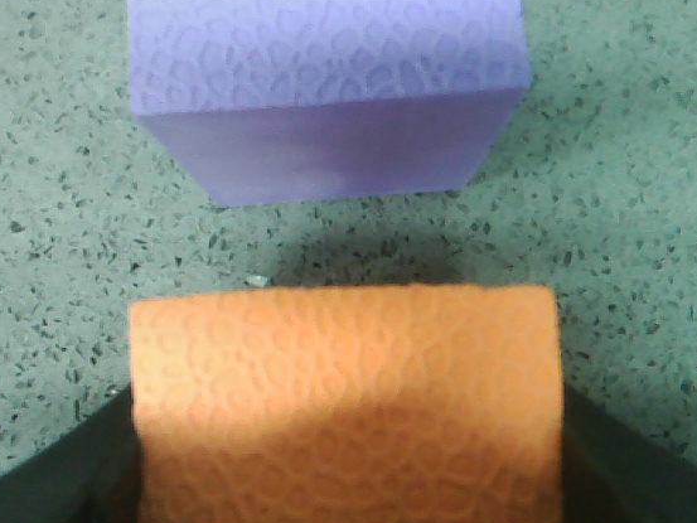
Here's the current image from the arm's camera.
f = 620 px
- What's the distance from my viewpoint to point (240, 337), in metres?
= 0.084
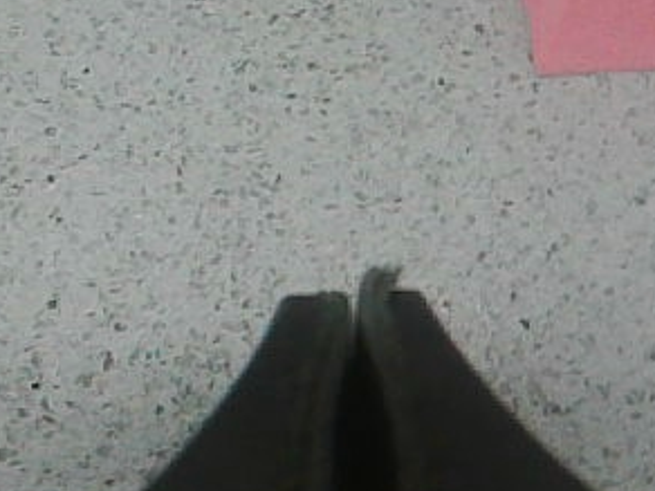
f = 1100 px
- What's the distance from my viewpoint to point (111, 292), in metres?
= 0.269
